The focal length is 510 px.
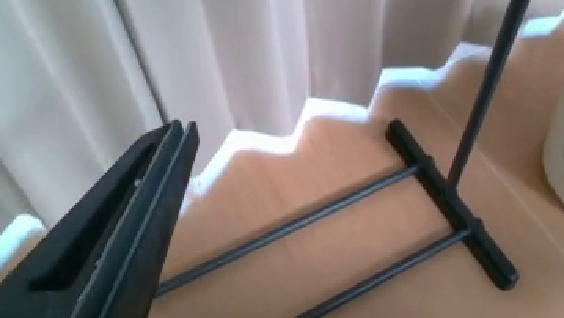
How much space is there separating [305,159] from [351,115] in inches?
6.03

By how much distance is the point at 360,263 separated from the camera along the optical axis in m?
0.941

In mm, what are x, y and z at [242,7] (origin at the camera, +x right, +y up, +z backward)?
(-59, 232, -795)

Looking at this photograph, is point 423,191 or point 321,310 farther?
point 423,191

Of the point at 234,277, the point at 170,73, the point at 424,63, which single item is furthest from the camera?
the point at 424,63

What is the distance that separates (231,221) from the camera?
1.016 meters

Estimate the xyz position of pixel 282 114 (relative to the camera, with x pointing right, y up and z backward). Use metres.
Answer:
(0.001, 0.088, -1.000)

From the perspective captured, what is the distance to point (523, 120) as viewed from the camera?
1.104 meters

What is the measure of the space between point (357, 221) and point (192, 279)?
321 millimetres

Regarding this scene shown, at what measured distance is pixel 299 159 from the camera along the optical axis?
108.7cm

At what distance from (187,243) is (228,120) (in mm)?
245

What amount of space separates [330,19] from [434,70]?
346 mm

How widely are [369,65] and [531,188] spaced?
1.361 feet

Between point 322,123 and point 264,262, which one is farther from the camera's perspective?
point 322,123

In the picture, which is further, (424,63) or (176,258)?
(424,63)

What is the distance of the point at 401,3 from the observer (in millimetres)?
994

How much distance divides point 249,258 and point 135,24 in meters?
0.468

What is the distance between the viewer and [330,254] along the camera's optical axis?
957mm

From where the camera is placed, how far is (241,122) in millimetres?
1033

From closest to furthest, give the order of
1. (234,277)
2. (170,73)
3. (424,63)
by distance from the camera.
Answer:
(170,73), (234,277), (424,63)

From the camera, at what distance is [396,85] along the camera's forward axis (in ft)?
3.887

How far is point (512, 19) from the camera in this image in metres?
0.614

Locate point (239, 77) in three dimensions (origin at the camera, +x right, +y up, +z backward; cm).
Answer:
(-7.4, 14.4, -92.7)
